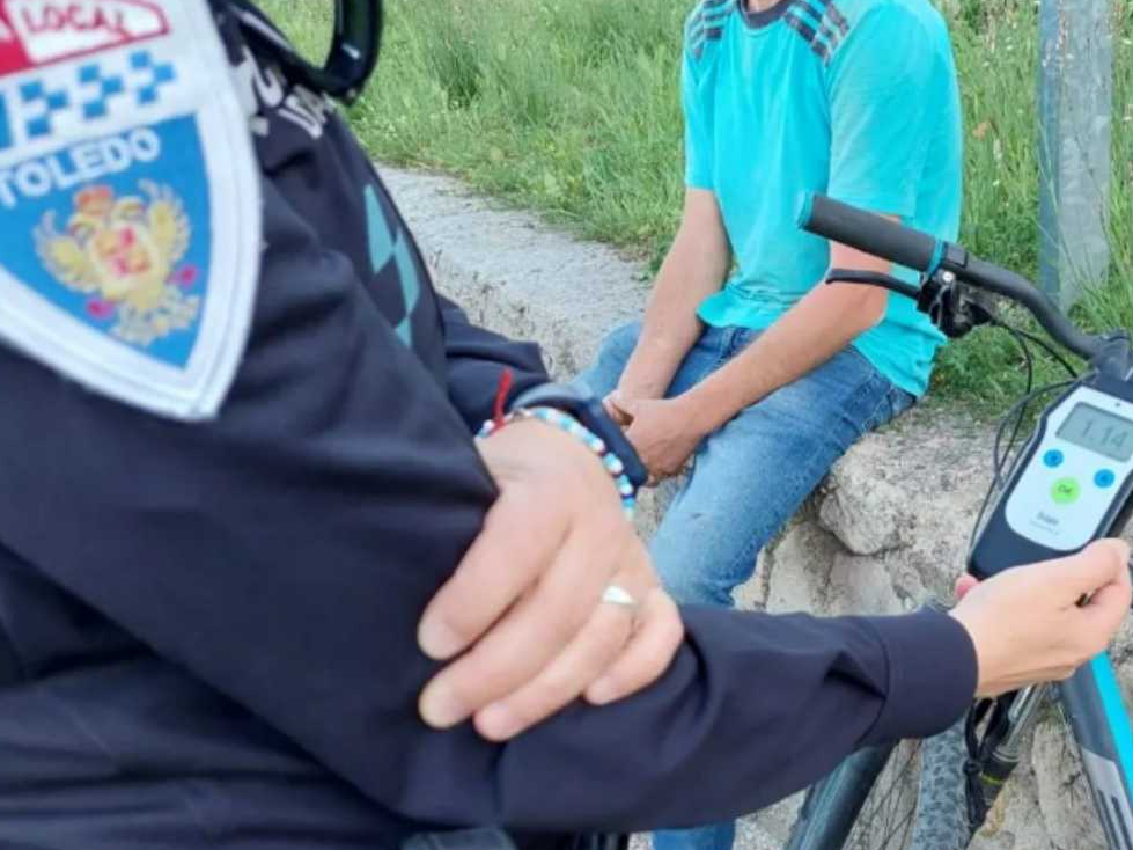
What's the camera's distance to the brake lever @ x=931, y=299?
[A] 21 feet [B] 6 feet [C] 11 feet [D] 37 feet
B
camera to the handlebar grip @ x=870, y=234 distance pls
[A] 6 feet [B] 3 feet
A
Compute the depth of the blue jeans in camera coordinates.
[A] 24 feet [B] 14 feet [C] 8 feet
C
Guess how far the surface at x=134, y=742 is from the lens.
[A] 2 feet [B] 4 feet
B
